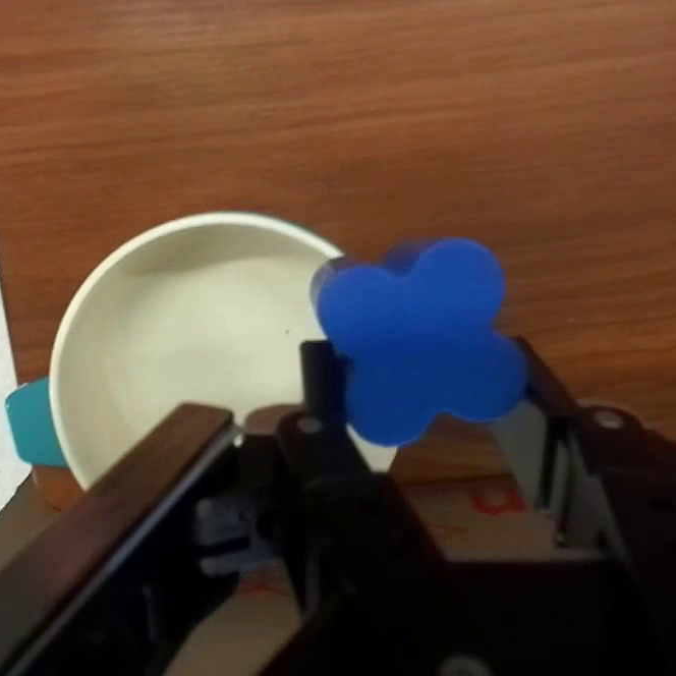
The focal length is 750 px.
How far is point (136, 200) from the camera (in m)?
0.316
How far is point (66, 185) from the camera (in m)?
0.315
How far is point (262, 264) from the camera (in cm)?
28.5
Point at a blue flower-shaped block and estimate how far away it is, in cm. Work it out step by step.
Pixel: (408, 307)
Edges: (347, 358), (495, 317)
Apparent size = sqrt((495 - 347)^2 + (358 - 317)^2) = 154 px
Real size: about 3.3 cm
Distance from the camera = focal length * real size / apparent size = 750 * 3.3 / 154 = 16.1 cm
